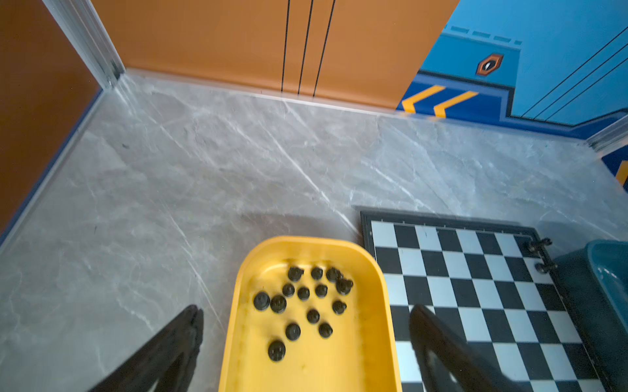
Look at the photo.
To line the gripper up with the yellow tray at (x=345, y=362) in its own frame, it must move 19.4 centimetres down.
Taken left-right from the claw, the yellow tray at (x=345, y=362) is located 4.7 centimetres right.
Measured sideways from the fingers, the position of the black pawn at (x=262, y=300) is 5.1 centimetres left.
